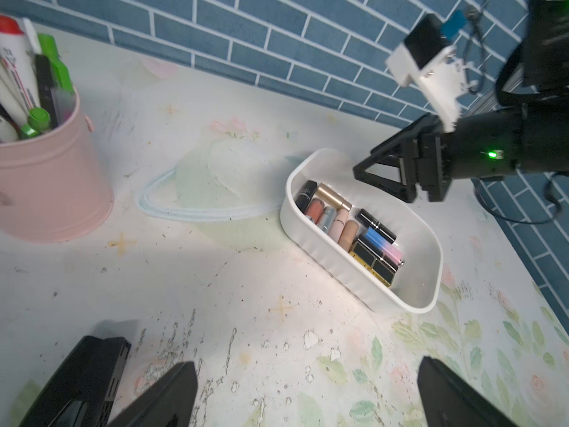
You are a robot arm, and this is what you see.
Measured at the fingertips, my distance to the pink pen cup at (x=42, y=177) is 23.1 cm.
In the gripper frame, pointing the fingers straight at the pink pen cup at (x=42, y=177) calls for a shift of 19.7 cm left and 4.0 cm up.
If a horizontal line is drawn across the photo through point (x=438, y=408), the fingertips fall above it.
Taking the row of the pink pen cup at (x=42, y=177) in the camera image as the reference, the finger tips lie below it.
